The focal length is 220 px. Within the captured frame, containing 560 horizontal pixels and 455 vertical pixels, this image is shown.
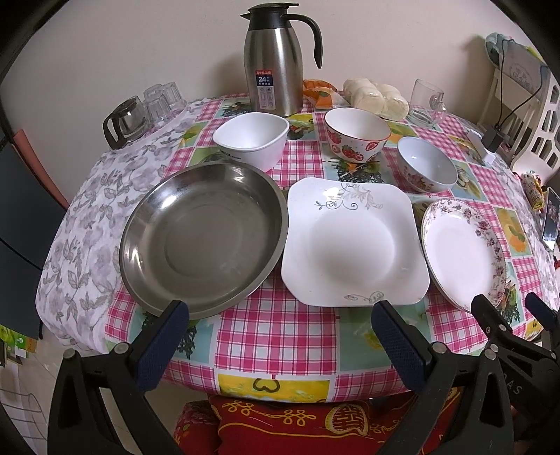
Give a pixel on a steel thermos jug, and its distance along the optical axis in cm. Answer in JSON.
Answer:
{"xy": [275, 70], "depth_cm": 32.7}

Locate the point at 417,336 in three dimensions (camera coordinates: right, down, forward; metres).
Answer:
(0.057, 0.039, 0.069)

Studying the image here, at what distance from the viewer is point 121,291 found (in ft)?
0.77

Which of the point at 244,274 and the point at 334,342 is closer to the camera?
the point at 334,342

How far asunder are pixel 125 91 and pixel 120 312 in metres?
0.74

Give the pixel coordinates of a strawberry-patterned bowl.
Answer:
(357, 135)

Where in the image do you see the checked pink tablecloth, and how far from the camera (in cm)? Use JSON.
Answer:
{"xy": [280, 336], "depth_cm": 20.1}

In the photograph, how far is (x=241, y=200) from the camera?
29.9cm

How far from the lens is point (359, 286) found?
0.22 meters

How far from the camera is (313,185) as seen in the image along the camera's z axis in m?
0.27

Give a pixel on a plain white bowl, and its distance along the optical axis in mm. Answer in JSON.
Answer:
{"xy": [252, 140], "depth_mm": 357}

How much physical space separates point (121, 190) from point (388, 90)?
0.64 meters

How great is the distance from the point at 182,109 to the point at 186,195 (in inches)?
14.74

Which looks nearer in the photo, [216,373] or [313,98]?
[216,373]

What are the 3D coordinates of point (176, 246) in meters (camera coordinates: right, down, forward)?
(-0.140, 0.008, 0.271)

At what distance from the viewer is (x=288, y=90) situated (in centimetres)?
37.1

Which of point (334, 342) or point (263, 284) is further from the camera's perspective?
point (263, 284)

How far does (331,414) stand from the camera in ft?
0.52

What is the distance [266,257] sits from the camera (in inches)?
9.71

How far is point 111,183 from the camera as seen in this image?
361mm

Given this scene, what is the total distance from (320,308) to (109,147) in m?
0.72

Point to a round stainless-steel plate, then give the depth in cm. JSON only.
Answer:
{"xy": [203, 242], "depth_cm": 27.1}
